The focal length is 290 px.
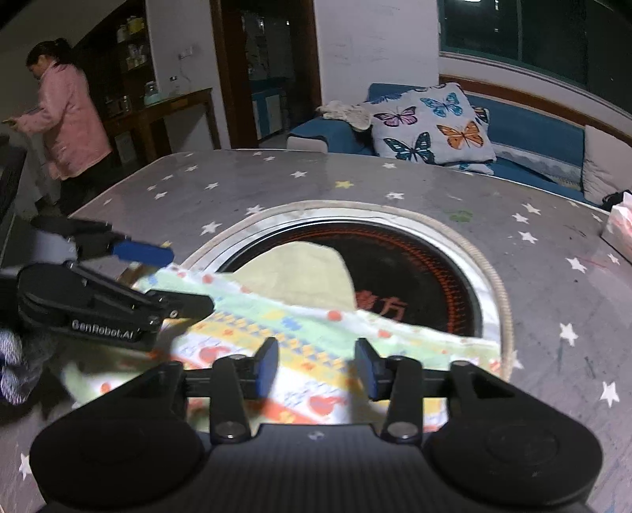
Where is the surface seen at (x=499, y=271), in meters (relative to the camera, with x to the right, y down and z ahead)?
(0.177, 0.000, 0.244)

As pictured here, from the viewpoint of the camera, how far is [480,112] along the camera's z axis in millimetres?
1261

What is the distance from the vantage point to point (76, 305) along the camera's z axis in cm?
10.7

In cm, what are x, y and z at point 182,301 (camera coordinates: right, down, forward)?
(-8.6, 1.9, 17.5)

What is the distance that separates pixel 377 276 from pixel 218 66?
8.121 feet

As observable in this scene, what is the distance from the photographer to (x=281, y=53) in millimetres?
3203

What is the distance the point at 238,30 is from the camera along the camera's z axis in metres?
1.784

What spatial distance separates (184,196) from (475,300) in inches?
16.93

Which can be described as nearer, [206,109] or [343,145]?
[343,145]

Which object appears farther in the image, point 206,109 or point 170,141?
point 170,141

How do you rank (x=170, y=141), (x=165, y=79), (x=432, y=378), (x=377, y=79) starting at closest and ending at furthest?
(x=432, y=378)
(x=377, y=79)
(x=165, y=79)
(x=170, y=141)

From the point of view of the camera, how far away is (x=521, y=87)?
57.95 inches

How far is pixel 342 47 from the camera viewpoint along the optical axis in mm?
1502

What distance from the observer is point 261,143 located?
2.981 metres

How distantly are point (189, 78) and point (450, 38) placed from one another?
2.255m

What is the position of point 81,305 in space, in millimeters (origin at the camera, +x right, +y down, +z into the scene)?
(-116, 16, 110)

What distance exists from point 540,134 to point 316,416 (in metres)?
1.886

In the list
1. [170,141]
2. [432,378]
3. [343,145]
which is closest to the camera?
[432,378]

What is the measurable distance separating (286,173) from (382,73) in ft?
5.366

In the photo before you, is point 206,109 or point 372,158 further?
point 206,109

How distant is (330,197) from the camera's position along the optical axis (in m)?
0.372

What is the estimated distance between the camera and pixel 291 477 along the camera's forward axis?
0.042m

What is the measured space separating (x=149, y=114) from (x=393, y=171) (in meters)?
1.981
